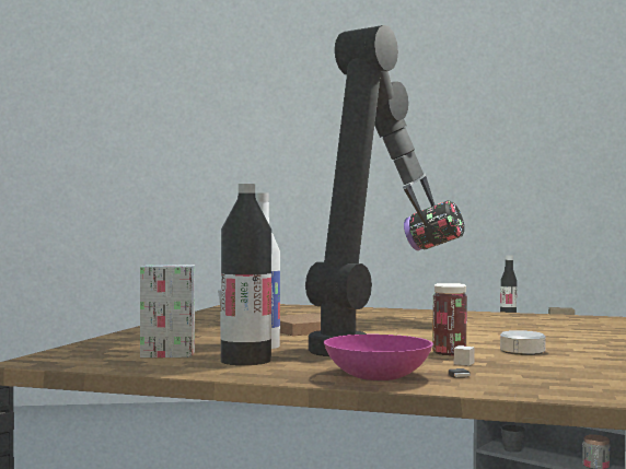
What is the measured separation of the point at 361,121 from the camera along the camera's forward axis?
1.42m

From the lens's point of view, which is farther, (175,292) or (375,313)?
(375,313)

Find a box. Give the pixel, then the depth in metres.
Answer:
(166, 311), 1.349 metres

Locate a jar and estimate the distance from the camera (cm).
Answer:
[449,318], 136.6 cm

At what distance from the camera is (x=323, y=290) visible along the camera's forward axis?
4.523ft

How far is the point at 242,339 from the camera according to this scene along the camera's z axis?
4.189ft

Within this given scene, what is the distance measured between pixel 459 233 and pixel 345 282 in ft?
1.36

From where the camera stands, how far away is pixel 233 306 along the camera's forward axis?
1.28 meters

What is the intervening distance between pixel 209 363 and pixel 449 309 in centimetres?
44.2

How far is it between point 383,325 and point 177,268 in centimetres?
61.1

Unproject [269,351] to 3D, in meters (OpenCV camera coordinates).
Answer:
(-0.075, 0.205, 1.309)

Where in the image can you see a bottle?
[246, 282]

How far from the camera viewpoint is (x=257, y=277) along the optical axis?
1.28m

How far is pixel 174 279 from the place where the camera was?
134.9 cm

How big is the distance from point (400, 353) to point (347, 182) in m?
0.41

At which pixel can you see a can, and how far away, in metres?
(522, 342), 1.373 metres

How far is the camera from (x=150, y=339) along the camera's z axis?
4.425ft

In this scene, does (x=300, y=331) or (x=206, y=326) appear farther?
(x=206, y=326)

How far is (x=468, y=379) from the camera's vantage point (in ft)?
3.81

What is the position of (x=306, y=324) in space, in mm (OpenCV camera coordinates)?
(-13, 195, 1621)
